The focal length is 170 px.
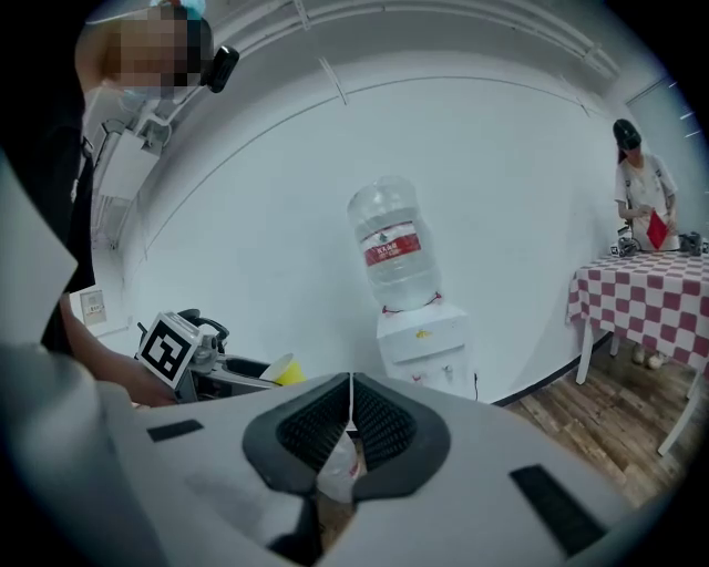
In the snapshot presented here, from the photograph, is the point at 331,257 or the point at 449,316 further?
the point at 331,257

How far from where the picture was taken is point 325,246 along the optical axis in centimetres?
78.4

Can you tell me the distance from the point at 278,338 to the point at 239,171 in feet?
3.54

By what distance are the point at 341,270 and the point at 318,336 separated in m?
0.36

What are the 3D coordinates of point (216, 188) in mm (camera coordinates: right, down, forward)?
(-961, -670, 866)

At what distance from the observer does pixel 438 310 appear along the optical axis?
1.670ft

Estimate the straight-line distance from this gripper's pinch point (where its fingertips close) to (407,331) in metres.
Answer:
0.41

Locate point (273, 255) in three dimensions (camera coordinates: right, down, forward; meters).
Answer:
(-0.441, -0.161, 0.837)

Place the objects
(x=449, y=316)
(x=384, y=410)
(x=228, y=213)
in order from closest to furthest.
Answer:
1. (x=384, y=410)
2. (x=449, y=316)
3. (x=228, y=213)

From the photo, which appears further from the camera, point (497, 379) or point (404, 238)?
point (497, 379)

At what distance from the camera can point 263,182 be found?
0.80 m

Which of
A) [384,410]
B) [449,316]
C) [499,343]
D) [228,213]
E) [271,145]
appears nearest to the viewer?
[384,410]

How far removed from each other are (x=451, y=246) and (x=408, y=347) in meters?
0.50

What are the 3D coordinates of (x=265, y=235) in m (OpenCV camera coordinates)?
(-0.493, -0.274, 0.833)

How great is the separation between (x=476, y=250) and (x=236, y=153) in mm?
1557

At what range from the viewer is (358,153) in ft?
2.31

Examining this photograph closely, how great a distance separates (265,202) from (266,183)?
0.12 m

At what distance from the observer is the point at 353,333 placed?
809mm

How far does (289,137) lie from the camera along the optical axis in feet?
2.45

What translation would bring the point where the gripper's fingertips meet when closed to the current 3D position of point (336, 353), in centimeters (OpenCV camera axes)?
(-9.3, 30.7, 73.2)

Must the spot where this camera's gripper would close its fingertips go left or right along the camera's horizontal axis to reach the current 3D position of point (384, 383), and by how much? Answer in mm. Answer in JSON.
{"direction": "right", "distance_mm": 25}

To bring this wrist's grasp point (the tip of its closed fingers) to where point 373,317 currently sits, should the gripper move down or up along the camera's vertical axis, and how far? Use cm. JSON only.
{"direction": "down", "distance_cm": 9.9}

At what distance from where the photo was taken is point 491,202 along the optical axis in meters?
0.62

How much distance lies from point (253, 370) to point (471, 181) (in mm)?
1046

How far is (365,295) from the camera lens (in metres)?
0.78

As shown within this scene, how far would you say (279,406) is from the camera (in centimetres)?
6.4

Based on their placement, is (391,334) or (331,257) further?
(331,257)
